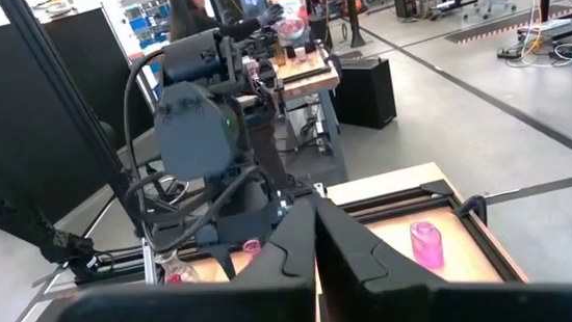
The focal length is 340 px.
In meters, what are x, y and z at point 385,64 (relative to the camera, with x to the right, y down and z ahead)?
(0.817, -0.793, 2.794)

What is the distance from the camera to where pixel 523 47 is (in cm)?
340.1

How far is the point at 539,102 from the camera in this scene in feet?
8.645

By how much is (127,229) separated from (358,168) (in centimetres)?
185.2

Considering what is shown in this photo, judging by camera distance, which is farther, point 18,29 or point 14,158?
point 14,158

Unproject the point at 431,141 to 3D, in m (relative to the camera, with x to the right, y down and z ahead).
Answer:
(1.105, -0.147, 2.599)

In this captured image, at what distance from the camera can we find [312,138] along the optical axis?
2.801 meters

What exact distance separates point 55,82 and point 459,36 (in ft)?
16.098

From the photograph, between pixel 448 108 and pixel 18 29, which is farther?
pixel 448 108

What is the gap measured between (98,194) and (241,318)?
3.629 m

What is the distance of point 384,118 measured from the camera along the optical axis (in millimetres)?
2955

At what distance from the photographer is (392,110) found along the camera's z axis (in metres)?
3.003

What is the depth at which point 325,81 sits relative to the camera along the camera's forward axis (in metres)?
1.916

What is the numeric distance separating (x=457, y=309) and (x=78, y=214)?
11.529 feet

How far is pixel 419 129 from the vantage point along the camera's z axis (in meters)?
2.794

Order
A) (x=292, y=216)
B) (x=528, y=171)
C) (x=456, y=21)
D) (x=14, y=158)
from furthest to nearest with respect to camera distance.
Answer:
(x=456, y=21) → (x=14, y=158) → (x=528, y=171) → (x=292, y=216)

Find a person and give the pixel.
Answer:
(189,4)

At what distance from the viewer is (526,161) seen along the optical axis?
211.5cm
